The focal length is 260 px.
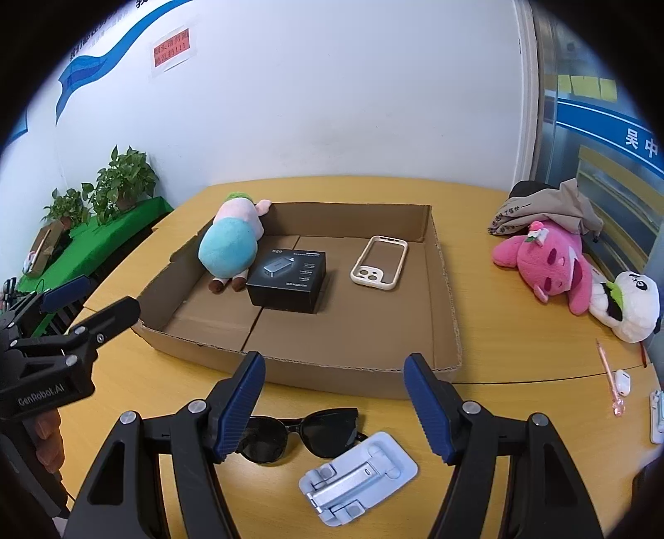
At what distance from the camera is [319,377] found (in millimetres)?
245

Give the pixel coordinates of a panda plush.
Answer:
(631, 307)

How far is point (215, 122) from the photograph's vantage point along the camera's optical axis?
0.799m

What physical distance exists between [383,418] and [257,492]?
0.165 metres

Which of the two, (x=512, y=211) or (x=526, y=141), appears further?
(x=526, y=141)

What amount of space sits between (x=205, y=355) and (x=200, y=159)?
101.8 centimetres

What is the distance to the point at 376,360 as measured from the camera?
31.0cm

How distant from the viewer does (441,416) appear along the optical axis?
0.235 feet

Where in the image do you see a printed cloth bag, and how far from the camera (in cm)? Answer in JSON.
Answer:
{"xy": [540, 207], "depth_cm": 37.7}

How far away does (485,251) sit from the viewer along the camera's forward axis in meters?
0.474

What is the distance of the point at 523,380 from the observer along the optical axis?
254 mm

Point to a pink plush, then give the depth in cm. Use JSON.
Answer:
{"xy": [548, 265], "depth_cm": 31.3}

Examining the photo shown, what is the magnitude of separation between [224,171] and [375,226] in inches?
32.05

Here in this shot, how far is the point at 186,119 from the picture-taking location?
0.790 meters

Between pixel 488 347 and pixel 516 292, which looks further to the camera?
pixel 516 292

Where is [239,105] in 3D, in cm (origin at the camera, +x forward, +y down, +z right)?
(74.8, -69.0, -35.9)

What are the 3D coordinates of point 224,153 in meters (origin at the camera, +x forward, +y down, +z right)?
(0.896, -0.556, -0.456)

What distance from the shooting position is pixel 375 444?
218 mm

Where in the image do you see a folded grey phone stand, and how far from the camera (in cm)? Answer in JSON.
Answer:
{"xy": [359, 483], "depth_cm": 18.4}

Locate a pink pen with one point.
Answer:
(608, 375)

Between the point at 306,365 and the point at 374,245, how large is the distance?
33.4 centimetres

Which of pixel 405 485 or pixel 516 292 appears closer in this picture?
pixel 405 485
